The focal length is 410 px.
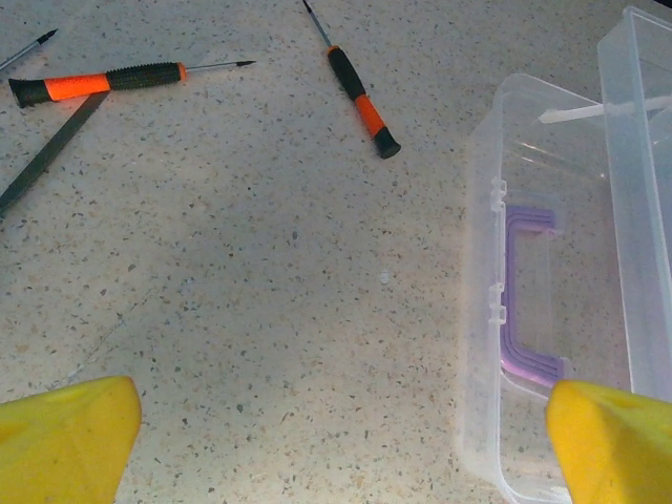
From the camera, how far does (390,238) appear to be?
0.276 m

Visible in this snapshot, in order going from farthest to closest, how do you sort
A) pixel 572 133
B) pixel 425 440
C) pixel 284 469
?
1. pixel 572 133
2. pixel 425 440
3. pixel 284 469

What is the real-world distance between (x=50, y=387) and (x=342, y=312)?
15.5 centimetres

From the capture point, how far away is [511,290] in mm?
290

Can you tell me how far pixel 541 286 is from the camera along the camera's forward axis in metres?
0.301

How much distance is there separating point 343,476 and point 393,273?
122mm

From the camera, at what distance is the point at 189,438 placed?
0.205 meters

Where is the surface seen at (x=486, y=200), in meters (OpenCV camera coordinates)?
(0.101, -0.034, 0.272)

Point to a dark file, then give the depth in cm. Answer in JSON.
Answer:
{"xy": [53, 152], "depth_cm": 22.8}

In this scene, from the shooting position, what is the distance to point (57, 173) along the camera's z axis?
22.7cm

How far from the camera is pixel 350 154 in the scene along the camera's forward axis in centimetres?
28.8

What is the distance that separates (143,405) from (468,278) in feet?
0.702

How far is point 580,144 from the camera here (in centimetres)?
33.2

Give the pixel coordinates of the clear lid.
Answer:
(504,316)

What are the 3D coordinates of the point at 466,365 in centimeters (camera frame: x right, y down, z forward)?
(8.4, 7.4, 26.2)

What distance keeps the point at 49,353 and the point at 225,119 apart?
6.63 inches

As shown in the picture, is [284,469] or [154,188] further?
[154,188]

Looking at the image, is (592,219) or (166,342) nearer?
(166,342)

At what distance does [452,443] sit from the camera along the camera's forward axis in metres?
0.244
